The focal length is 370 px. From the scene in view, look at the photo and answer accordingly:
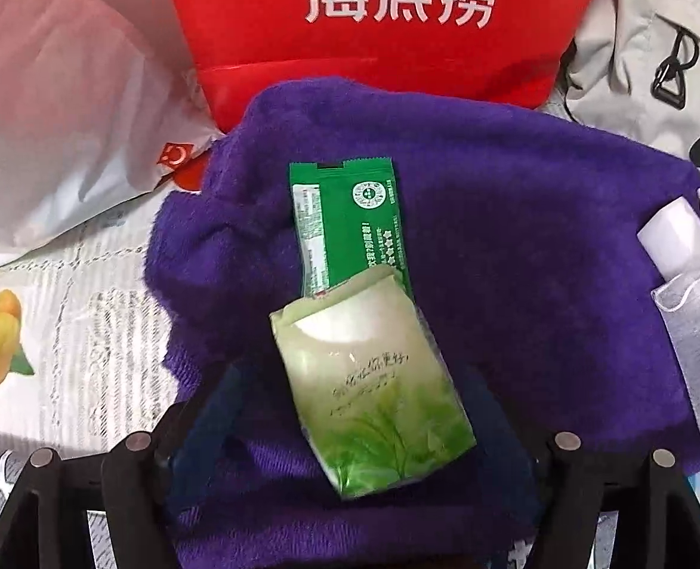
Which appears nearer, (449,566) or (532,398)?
(449,566)

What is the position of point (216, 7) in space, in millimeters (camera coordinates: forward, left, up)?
(131, 65, 133)

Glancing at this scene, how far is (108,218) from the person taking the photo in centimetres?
18.6

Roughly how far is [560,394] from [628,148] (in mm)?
172

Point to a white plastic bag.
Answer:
(19, 83)

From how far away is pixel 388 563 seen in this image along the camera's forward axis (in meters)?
0.089

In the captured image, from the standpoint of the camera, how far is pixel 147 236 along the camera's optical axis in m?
0.182

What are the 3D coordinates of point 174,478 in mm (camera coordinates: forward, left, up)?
(64, 37, -42)

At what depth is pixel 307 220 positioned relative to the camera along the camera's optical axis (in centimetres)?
17.3

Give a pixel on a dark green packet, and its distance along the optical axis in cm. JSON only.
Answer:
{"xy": [350, 221], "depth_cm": 17.6}

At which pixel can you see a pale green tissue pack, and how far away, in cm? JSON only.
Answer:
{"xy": [374, 388], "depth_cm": 12.1}

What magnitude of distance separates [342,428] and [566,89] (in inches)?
11.73

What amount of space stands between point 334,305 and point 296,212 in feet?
0.214

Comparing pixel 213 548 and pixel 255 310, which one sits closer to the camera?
pixel 213 548

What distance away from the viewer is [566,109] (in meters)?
0.241

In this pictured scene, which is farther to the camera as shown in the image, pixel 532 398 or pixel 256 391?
pixel 532 398

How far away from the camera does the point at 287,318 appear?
128 millimetres

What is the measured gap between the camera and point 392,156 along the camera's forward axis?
0.194 metres

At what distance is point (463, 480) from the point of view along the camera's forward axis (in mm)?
129

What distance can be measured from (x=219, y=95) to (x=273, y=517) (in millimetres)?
211
